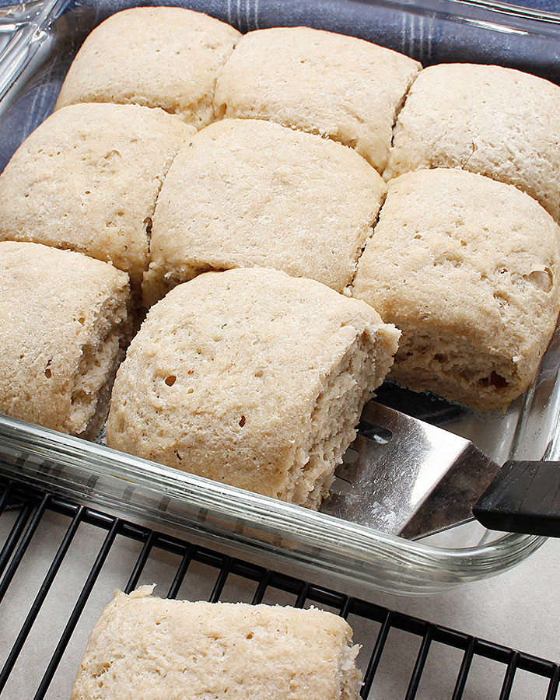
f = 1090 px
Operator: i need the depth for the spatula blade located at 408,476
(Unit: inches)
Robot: 12.3in, roughly.
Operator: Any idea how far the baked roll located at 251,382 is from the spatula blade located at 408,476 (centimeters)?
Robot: Somewhere around 5.6cm.
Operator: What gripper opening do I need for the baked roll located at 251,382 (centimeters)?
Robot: About 6.3cm across.
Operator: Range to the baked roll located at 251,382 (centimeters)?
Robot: That's 29.4cm.
